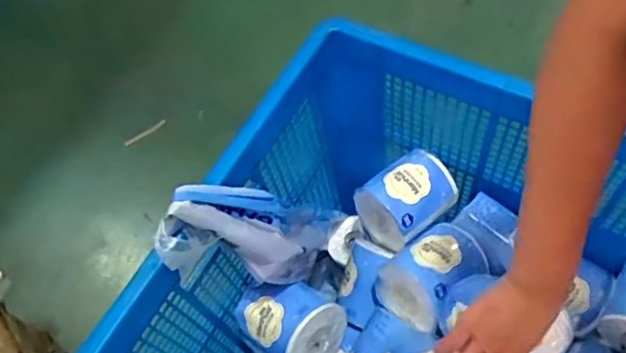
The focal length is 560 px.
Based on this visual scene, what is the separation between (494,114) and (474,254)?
17.6 cm

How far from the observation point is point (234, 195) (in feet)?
1.91

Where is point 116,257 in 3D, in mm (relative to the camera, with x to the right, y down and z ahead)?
(-381, 160, 1137)

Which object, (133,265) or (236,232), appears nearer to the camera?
(236,232)

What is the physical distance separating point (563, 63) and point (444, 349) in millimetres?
274

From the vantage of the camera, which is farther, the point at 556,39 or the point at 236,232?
the point at 236,232

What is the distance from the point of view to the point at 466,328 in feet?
1.62

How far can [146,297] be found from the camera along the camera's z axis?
557 mm

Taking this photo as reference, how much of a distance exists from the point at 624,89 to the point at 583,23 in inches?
2.25

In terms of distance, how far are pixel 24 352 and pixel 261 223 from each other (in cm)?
48.5

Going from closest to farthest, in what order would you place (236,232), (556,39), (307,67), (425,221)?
(556,39) → (236,232) → (307,67) → (425,221)

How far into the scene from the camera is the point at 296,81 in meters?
0.66

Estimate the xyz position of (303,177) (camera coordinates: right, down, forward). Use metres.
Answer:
(-0.013, 0.002, 0.782)

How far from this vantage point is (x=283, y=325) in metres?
0.69

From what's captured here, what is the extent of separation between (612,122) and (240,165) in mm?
369

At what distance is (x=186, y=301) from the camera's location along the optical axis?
2.026 ft

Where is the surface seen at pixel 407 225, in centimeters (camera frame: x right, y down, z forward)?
(12.4, 6.5, 72.4)

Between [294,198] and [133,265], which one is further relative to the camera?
[133,265]

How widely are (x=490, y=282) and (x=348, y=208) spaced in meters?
0.38

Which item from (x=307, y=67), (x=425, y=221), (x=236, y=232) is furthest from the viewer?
(x=425, y=221)

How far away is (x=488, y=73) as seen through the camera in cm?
60.4

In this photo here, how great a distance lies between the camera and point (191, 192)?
0.55 m

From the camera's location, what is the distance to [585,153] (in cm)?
39.5
